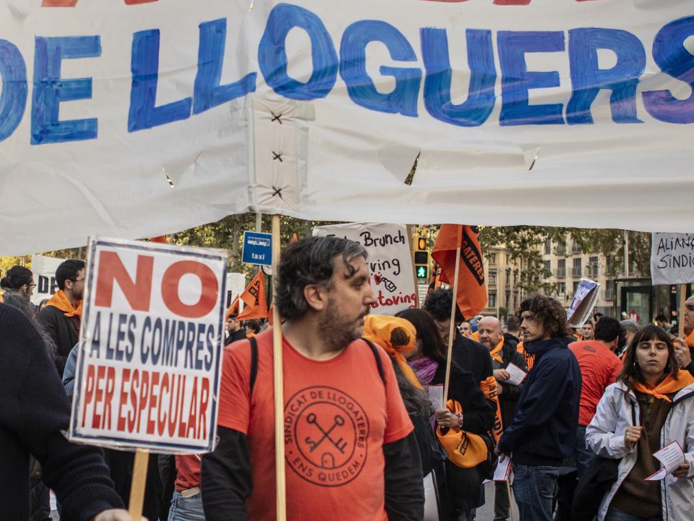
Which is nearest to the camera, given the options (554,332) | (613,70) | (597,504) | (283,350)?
(283,350)

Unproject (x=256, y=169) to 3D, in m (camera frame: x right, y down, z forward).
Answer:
(-0.30, -0.30, 3.64)

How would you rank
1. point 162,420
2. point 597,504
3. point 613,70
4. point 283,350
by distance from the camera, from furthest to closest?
point 597,504, point 613,70, point 283,350, point 162,420

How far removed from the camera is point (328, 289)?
11.3ft

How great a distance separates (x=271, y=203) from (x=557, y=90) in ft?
4.23

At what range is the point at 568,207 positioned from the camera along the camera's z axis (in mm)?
4119

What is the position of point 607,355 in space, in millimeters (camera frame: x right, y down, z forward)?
(1901, 701, 8608)

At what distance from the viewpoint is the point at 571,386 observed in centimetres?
765

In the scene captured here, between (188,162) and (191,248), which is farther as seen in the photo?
(188,162)

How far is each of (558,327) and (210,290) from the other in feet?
17.6

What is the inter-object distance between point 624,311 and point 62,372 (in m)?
27.8

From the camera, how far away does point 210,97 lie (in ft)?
12.5

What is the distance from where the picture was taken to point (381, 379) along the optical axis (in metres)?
3.62

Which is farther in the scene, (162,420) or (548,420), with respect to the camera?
(548,420)

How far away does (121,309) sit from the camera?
2924mm

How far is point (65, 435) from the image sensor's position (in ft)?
9.52

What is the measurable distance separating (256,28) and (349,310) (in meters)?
1.09

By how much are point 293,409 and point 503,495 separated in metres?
7.57

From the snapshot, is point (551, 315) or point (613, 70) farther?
point (551, 315)

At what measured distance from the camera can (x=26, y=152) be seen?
3747mm

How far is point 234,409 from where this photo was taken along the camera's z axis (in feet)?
10.9

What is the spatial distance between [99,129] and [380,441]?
4.74ft

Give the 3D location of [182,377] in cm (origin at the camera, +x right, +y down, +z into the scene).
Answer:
(-45, 32, 298)
